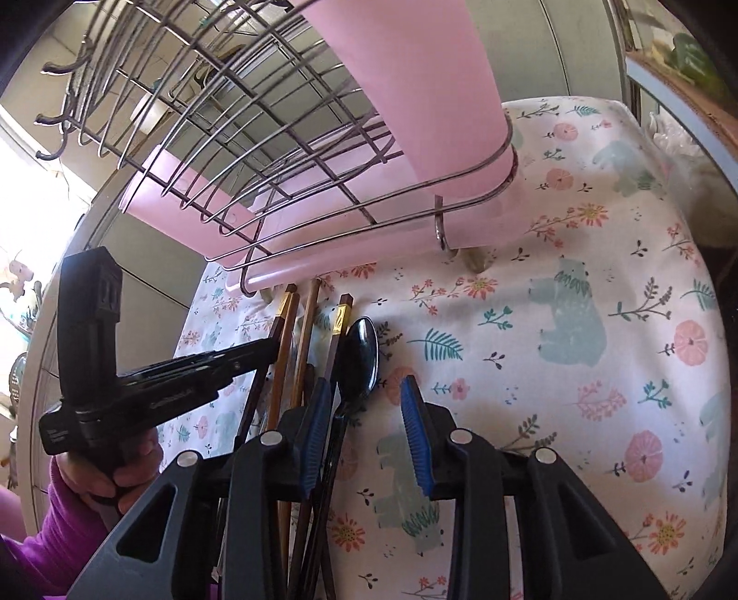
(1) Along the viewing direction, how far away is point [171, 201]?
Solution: The depth is 16.6 cm.
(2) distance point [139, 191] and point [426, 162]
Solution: I get 19.7 cm.
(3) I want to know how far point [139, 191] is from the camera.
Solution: 14.3 cm, roughly.
